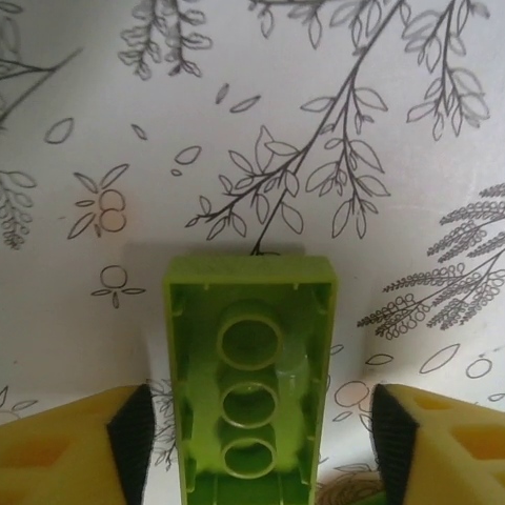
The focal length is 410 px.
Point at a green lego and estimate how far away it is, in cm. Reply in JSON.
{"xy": [249, 318], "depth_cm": 7.7}
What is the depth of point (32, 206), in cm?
8.0
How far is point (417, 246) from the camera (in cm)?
8.7
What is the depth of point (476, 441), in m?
0.07
